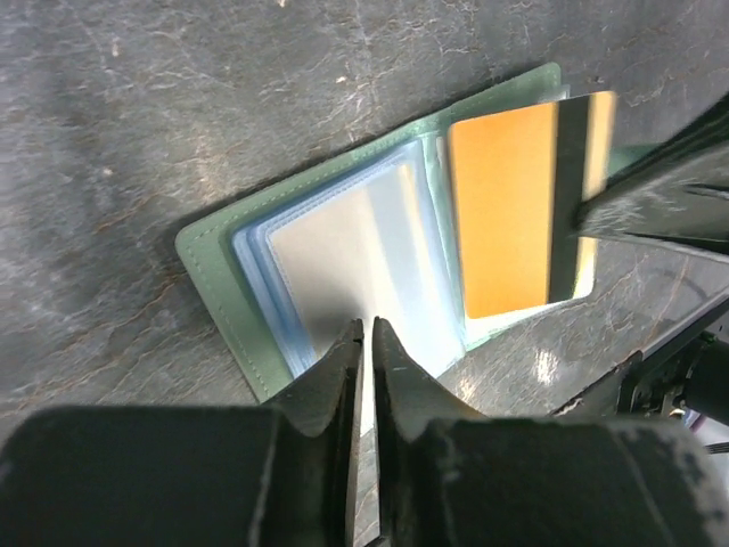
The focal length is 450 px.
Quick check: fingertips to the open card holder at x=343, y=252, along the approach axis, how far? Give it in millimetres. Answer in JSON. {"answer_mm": 17}
